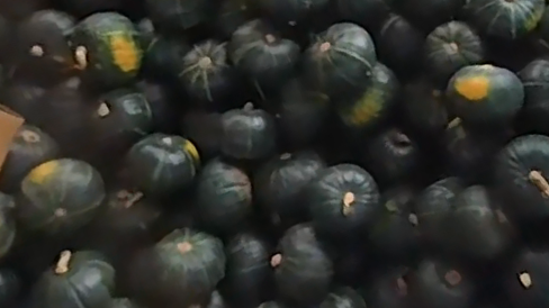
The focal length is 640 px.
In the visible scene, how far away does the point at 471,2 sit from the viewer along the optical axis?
67.7 cm

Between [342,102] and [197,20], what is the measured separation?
0.206 m

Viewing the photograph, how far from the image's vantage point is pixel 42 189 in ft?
2.433

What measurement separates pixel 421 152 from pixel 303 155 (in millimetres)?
143

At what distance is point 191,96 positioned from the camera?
31.64 inches

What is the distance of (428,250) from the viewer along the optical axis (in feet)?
2.331

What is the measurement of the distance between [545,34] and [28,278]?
2.098ft

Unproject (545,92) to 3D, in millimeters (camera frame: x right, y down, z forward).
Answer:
(285, -63, 631)

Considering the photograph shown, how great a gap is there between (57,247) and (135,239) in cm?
9.2

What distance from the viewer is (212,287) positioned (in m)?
0.751

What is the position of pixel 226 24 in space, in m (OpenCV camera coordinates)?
(-0.057, -0.164, 0.804)

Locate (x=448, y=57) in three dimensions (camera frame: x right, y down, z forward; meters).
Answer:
(0.195, -0.107, 0.683)

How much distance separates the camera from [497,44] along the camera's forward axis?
66.6 cm

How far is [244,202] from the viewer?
2.542ft

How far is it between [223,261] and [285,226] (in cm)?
9.8

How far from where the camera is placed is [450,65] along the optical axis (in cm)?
68.3

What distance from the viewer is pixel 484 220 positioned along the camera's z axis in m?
0.625
